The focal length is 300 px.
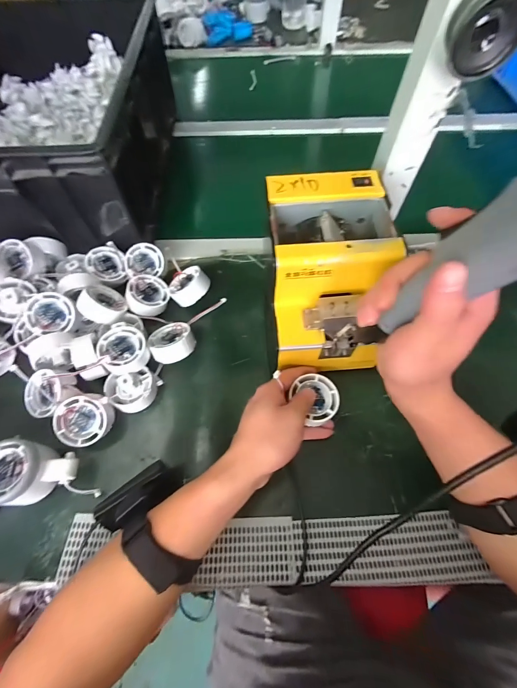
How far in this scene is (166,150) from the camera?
0.590 m

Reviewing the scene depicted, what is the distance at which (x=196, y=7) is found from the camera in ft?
2.671

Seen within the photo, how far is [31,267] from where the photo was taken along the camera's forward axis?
0.403 meters

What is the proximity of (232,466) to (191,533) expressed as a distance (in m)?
0.060

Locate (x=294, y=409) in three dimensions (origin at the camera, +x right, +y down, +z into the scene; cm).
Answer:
(3.4, 6.1, 28.6)

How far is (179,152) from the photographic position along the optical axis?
2.133ft

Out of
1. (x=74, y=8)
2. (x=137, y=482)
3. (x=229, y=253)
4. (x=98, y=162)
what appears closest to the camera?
(x=137, y=482)

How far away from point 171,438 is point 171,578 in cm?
13.8

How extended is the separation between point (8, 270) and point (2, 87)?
46.1 centimetres

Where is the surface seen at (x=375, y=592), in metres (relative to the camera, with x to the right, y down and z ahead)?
(0.197, 0.417, 0.511)

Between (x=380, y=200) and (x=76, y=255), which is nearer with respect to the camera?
(x=380, y=200)

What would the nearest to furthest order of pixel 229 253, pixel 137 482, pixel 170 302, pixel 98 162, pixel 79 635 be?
1. pixel 79 635
2. pixel 137 482
3. pixel 98 162
4. pixel 170 302
5. pixel 229 253

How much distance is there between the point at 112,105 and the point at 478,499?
54.6 centimetres

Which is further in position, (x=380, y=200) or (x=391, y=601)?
(x=391, y=601)

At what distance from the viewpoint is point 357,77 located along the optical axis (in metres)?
0.786

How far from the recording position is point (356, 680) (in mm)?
338

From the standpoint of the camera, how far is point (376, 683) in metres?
0.333

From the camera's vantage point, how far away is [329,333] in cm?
31.6

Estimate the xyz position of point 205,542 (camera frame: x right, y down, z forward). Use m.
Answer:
(-0.045, 0.168, 0.258)

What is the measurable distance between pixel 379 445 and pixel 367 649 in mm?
240

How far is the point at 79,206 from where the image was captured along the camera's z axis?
38.7 centimetres

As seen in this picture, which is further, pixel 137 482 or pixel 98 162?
pixel 98 162

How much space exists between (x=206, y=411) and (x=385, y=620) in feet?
1.538
